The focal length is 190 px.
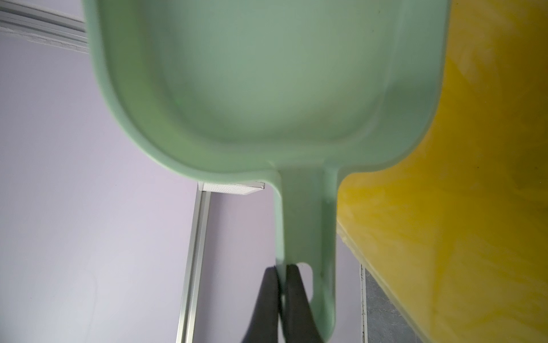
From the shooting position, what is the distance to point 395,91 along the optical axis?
0.366ft

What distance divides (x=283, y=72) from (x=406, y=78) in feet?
0.235

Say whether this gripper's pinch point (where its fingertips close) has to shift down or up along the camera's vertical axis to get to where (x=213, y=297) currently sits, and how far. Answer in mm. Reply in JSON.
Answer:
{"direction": "down", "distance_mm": 210}

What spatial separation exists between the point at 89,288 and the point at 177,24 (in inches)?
19.80

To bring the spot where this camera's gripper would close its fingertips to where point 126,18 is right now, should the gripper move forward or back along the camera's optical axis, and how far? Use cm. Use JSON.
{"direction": "back", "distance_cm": 3.2}

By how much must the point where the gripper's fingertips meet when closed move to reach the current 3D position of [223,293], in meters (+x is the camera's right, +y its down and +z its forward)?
(-0.119, 0.207, 0.332)

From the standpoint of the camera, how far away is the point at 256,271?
45.8 centimetres

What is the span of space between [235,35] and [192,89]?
0.027 m

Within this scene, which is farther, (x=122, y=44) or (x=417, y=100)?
(x=417, y=100)

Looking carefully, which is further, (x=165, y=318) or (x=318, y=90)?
(x=165, y=318)

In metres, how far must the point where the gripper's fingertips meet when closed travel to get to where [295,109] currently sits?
0.080

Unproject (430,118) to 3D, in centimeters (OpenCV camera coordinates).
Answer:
(7.7, -2.3, 9.6)

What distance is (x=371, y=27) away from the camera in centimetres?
10.4

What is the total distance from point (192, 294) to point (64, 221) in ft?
0.900

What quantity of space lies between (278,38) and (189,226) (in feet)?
1.402

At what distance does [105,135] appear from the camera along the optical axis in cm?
40.6

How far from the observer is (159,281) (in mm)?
395

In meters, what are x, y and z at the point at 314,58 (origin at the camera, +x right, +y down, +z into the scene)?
(0.019, -0.051, 0.096)

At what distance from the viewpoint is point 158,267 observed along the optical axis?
39.8 cm

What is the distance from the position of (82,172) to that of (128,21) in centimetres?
47.2

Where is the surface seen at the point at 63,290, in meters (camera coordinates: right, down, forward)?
(-0.391, 0.208, 0.352)

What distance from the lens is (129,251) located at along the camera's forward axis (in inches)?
15.31

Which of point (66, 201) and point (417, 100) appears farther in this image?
point (66, 201)

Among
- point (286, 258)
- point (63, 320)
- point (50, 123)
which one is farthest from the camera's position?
point (50, 123)

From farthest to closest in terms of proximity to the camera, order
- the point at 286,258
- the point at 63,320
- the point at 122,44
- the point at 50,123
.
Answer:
the point at 50,123, the point at 63,320, the point at 286,258, the point at 122,44

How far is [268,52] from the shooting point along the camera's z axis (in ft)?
0.283

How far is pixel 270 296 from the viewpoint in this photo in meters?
0.073
